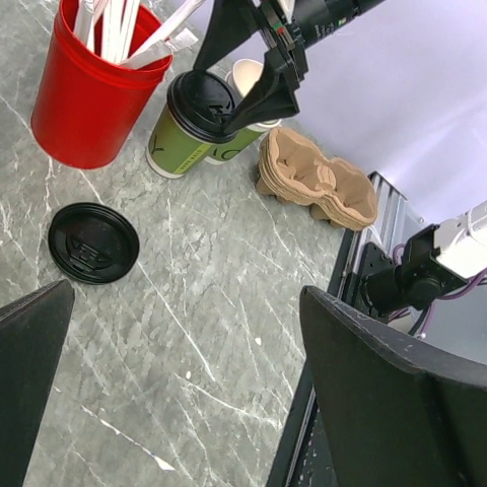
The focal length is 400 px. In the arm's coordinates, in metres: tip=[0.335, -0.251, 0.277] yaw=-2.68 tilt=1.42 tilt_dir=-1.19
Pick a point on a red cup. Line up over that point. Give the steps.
Red cup: pixel (91, 100)
Where the gripper would land: (55, 393)
Gap right in the picture ≈ -0.032 m, ignoring height (the point only appears right of the landing spot because of the viewpoint)
Gap up in the picture ≈ 0.241 m
Picture right, in the arm's axes = (cos(yaw), sin(yaw)) = (cos(-2.68), sin(-2.68)) = (-0.895, -0.445)
Picture up, in the arm's axes = (-sin(yaw), cos(yaw)) = (0.445, -0.895)
Move = gap right * picture right + gap up * picture up = -0.032 * (-0.895, -0.445) + 0.241 * (0.445, -0.895) = (0.136, -0.201) m
New position = tip + move = (0.335, -0.251) + (0.136, -0.201) = (0.471, -0.452) m
Length of the move = sqrt(0.136^2 + (-0.201)^2) = 0.243 m
Lined up already (within 0.02 m)? 0.243 >= 0.02, so no
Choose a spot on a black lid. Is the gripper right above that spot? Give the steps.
Black lid: pixel (93, 242)
Where the gripper would land: (55, 393)
Gap right in the picture ≈ 0.008 m
Gap up in the picture ≈ 0.147 m
Picture right, in the arm's axes = (cos(yaw), sin(yaw)) = (cos(-2.68), sin(-2.68)) = (-0.895, -0.445)
Picture up, in the arm's axes = (-sin(yaw), cos(yaw)) = (0.445, -0.895)
Move = gap right * picture right + gap up * picture up = 0.008 * (-0.895, -0.445) + 0.147 * (0.445, -0.895) = (0.058, -0.135) m
New position = tip + move = (0.335, -0.251) + (0.058, -0.135) = (0.393, -0.386) m
Length of the move = sqrt(0.058^2 + (-0.135)^2) = 0.147 m
Lined up (within 0.02 m)? 0.147 >= 0.02, so no
